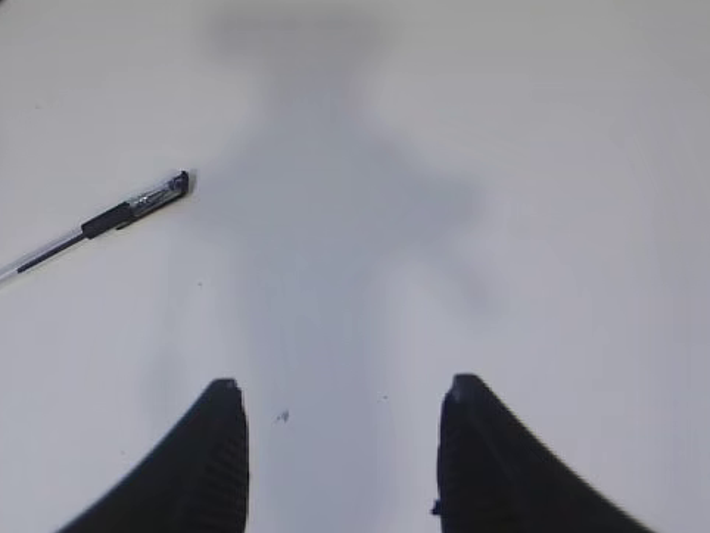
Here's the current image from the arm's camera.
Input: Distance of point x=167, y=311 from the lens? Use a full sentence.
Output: Judging by eye, point x=167, y=311 is 41.4 centimetres from the camera.
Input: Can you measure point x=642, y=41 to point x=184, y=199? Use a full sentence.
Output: The actual distance between point x=642, y=41 and point x=184, y=199 is close to 27.2 centimetres.
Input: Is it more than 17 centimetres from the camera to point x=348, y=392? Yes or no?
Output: Yes.
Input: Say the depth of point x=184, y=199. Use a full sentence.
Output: From the viewpoint of this photo, point x=184, y=199 is 42.0 centimetres away.
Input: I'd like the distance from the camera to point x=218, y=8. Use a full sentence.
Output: From where the picture was taken, point x=218, y=8 is about 43.2 centimetres away.
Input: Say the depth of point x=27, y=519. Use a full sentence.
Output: Point x=27, y=519 appears at a camera distance of 41.1 centimetres.
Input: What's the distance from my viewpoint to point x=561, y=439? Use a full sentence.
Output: From the viewpoint of this photo, point x=561, y=439 is 38.1 centimetres away.
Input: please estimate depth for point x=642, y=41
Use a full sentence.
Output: From where the picture was taken, point x=642, y=41 is about 39.8 centimetres away.
